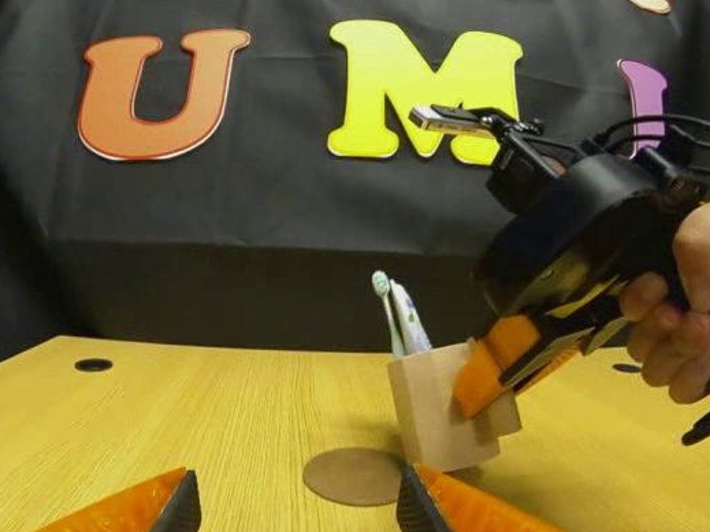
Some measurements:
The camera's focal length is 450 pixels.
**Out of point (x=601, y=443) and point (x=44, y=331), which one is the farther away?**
point (x=44, y=331)

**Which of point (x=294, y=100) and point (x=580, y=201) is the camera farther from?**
point (x=294, y=100)

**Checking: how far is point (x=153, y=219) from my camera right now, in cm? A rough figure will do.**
about 60 cm

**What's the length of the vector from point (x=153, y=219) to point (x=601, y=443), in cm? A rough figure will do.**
about 66 cm

